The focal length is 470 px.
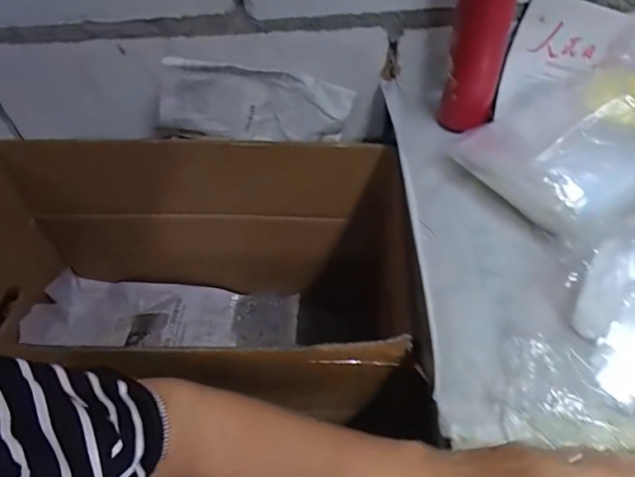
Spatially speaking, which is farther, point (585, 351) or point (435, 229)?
point (435, 229)

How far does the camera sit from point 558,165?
479 millimetres

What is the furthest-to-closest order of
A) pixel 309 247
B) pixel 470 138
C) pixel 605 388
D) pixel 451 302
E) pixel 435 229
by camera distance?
1. pixel 309 247
2. pixel 470 138
3. pixel 435 229
4. pixel 451 302
5. pixel 605 388

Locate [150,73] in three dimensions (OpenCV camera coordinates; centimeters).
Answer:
(-25.0, -24.6, 69.6)

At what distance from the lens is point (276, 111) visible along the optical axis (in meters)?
0.729

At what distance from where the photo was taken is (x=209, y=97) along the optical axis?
2.142 ft

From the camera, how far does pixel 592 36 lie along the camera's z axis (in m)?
0.622

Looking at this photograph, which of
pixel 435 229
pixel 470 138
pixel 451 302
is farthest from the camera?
pixel 470 138

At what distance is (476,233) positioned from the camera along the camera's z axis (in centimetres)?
51.3

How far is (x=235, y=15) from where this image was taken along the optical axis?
64.8 centimetres

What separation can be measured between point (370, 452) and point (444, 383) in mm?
110

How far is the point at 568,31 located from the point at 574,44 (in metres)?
0.018

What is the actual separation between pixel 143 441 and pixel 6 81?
2.214 feet

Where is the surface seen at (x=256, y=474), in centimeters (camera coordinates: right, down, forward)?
(-4.4, 17.1, 33.9)

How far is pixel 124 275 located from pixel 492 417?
739 mm

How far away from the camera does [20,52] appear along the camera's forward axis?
649 millimetres

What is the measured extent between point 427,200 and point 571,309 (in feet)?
0.647

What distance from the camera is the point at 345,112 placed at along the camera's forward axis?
0.716 metres

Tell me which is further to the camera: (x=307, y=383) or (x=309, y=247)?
(x=309, y=247)

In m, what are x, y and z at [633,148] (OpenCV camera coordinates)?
(0.329, -0.093, 0.485)

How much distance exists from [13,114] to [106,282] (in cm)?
34.2

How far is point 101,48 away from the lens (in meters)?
0.648
